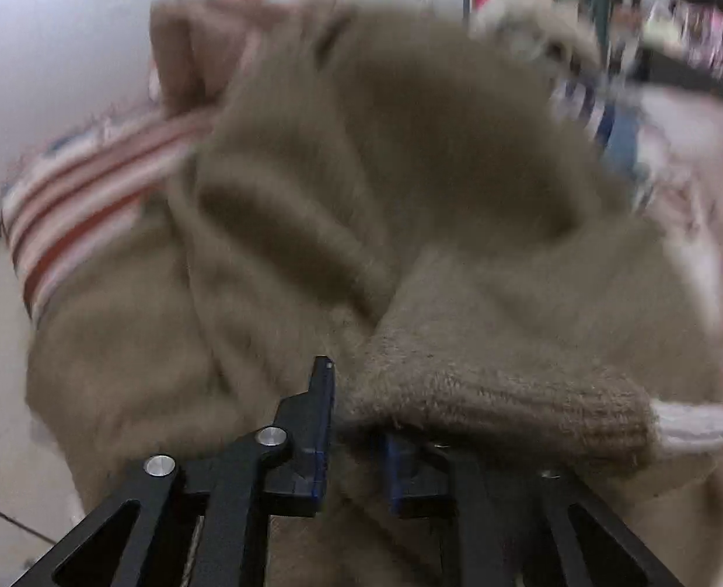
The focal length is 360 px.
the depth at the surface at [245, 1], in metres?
Roughly 0.579 m

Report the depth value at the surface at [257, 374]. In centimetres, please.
Roughly 16.5 cm

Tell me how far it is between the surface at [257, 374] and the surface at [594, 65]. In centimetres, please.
Roughly 201.5 cm

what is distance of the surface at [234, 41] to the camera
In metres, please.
Roughly 0.566 m

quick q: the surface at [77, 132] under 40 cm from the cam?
No

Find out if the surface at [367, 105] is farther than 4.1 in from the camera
Yes

